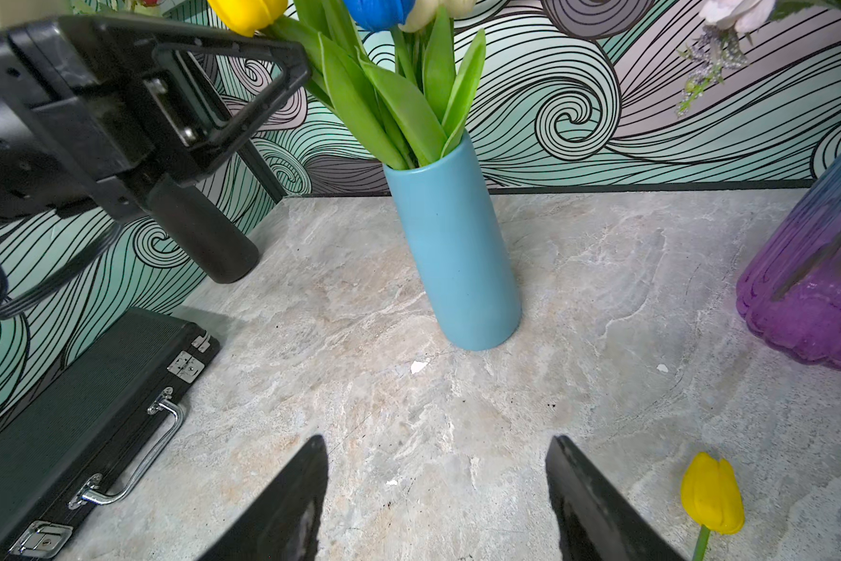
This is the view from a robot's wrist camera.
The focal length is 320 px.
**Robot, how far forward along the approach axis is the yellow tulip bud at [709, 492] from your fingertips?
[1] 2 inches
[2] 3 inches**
[2] 3 inches

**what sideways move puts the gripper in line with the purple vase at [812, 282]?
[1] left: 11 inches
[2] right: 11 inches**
[2] right: 11 inches

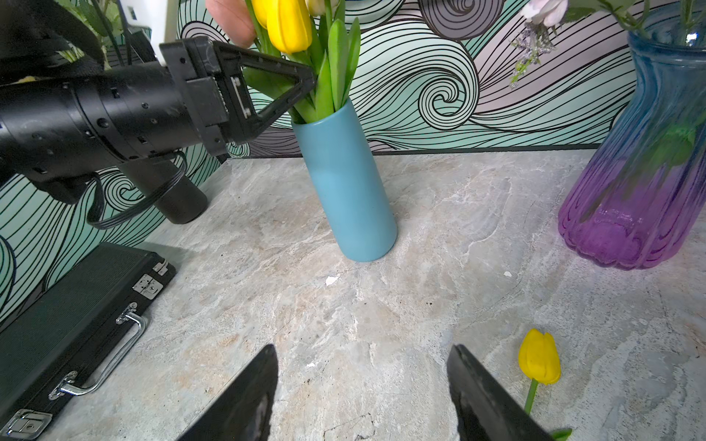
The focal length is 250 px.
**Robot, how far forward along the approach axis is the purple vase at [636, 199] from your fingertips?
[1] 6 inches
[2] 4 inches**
[1] 6 inches

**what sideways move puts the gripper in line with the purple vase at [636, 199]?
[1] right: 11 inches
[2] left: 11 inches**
[1] right: 11 inches

